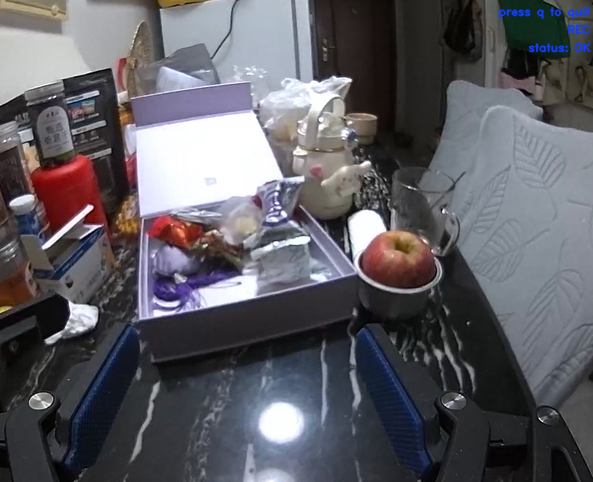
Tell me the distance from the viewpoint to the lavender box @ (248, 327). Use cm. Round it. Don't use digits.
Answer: thirty-four centimetres
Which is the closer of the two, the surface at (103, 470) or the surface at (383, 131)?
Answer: the surface at (103, 470)
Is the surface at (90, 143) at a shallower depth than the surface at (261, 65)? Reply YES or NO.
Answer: YES
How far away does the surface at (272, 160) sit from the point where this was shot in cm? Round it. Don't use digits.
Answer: fifty-seven centimetres
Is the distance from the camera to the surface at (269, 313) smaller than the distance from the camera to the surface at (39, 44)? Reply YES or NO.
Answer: YES
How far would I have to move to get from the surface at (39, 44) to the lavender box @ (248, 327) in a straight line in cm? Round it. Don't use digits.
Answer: seventy-two centimetres
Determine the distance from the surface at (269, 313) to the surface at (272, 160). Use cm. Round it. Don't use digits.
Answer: thirty centimetres
